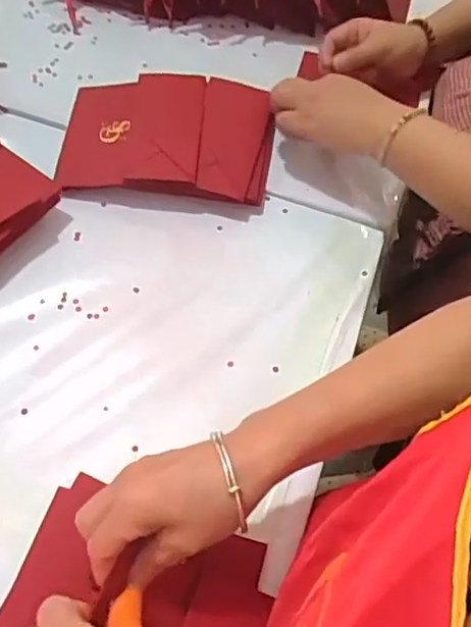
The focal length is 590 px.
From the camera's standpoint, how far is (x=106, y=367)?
48.6 centimetres

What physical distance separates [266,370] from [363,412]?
16.7 cm

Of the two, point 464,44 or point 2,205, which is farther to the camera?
point 464,44

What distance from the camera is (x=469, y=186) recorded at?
1.556 feet

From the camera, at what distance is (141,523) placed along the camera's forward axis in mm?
323

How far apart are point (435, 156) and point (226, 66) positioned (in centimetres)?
32.6

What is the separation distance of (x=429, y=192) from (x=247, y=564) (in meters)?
0.326

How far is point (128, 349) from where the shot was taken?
49.5cm

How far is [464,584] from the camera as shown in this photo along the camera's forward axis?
0.173m

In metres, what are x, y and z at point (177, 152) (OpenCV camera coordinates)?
(-0.054, -0.152, 0.553)

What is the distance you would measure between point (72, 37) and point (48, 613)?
0.607 m

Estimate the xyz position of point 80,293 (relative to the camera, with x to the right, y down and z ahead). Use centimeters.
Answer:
(-13.6, -1.8, 51.8)

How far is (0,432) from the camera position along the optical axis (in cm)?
45.8

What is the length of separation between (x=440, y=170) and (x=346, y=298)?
135mm

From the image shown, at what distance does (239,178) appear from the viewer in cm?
56.1

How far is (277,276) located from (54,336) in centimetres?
20.4

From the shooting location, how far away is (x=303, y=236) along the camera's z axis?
0.567 metres

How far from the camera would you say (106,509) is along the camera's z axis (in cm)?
33.7

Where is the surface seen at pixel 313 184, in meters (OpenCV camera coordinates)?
(0.079, -0.131, 0.595)

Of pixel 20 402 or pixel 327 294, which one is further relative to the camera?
pixel 327 294

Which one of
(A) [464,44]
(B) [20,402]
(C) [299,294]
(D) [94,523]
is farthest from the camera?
(A) [464,44]

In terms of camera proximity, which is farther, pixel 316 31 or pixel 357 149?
pixel 316 31

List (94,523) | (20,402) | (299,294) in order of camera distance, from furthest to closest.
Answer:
(299,294), (20,402), (94,523)
